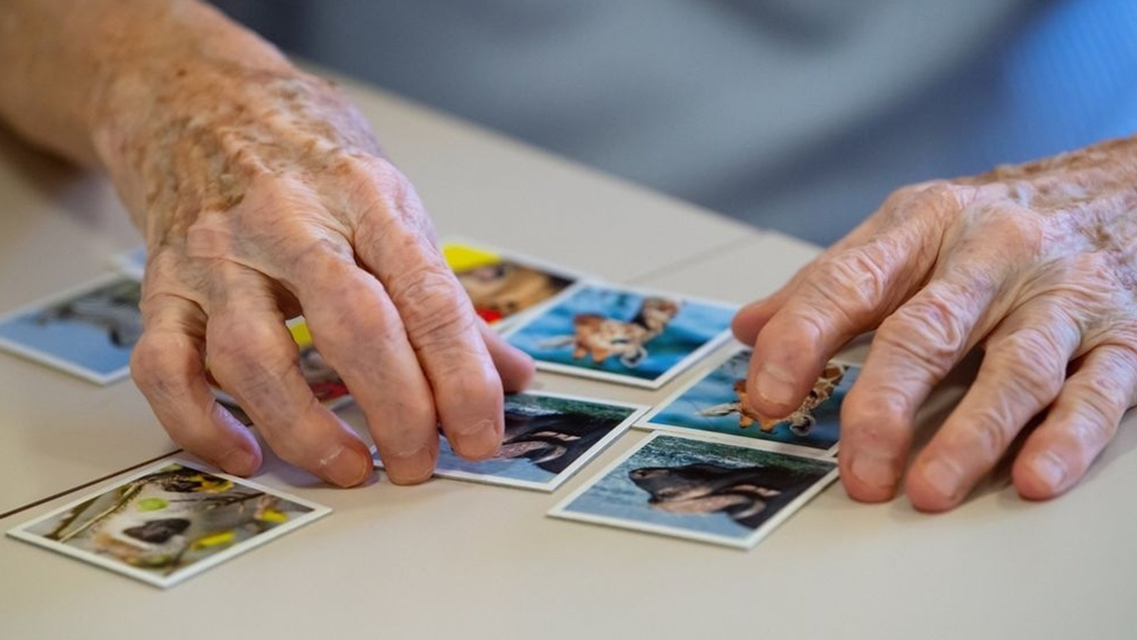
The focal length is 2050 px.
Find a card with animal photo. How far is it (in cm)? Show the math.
Position in the image: (170, 522)
Opposite edges: (8, 533), (328, 508)
Apparent size = sqrt((328 - 8)^2 + (533 - 508)^2) = 321 px
Real size ≈ 7.9 cm
Distance = focal length * real size / apparent size = 2050 * 7.9 / 321 = 50.5 cm
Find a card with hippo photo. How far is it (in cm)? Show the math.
Position in the image: (699, 489)
Opposite edges: (549, 512), (836, 475)
Apparent size = sqrt((836 - 549)^2 + (512 - 475)^2) = 289 px
Real size ≈ 7.0 cm
Distance = focal length * real size / apparent size = 2050 * 7.0 / 289 = 49.7 cm
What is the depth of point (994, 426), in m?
0.485
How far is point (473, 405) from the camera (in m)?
0.508
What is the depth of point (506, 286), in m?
0.646
